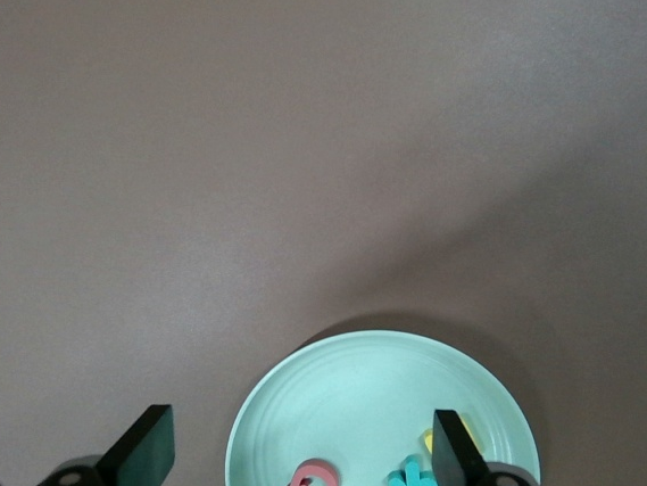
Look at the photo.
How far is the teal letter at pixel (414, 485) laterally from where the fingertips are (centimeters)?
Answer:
right by 6.5 centimeters
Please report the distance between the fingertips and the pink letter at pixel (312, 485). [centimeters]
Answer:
approximately 17.0 centimeters
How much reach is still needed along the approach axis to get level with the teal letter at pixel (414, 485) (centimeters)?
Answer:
approximately 11.9 centimeters
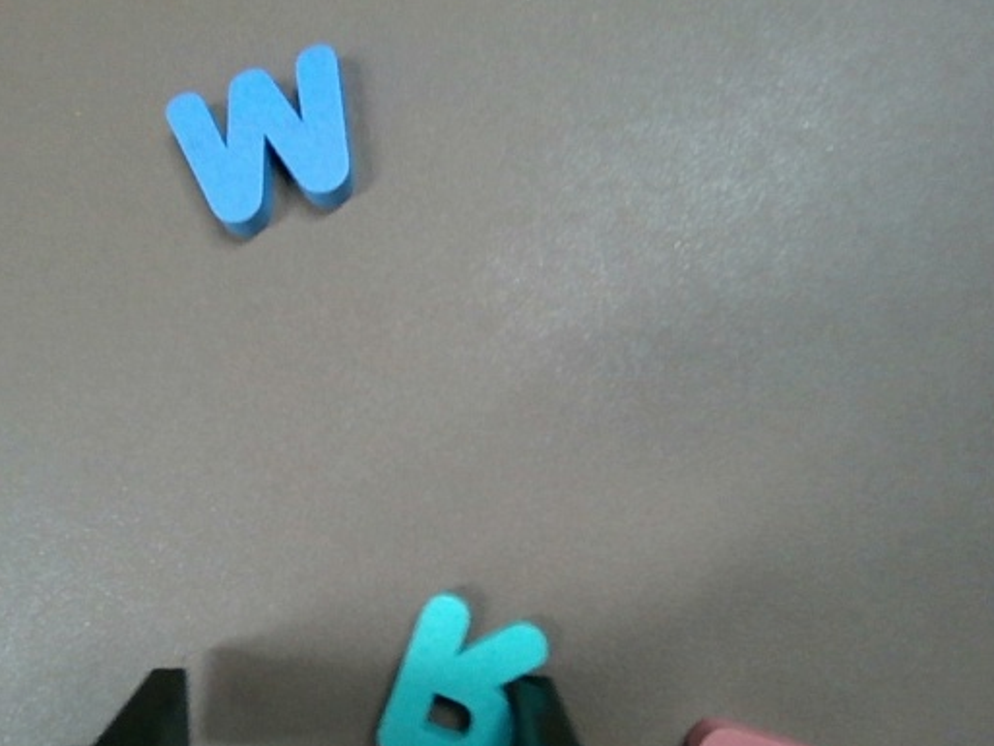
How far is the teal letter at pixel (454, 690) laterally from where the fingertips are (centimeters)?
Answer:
right by 2.1 centimeters
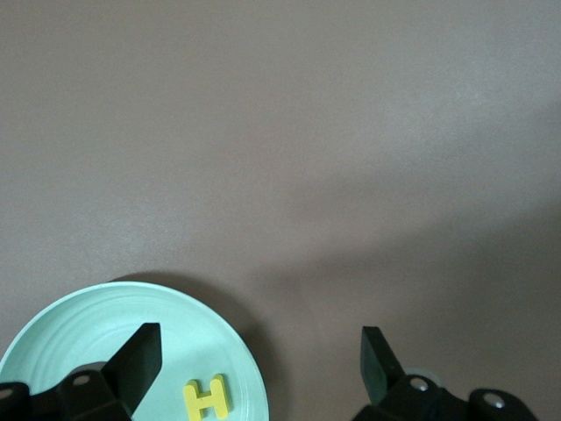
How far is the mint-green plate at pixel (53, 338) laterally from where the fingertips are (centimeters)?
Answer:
left by 16.5 centimeters
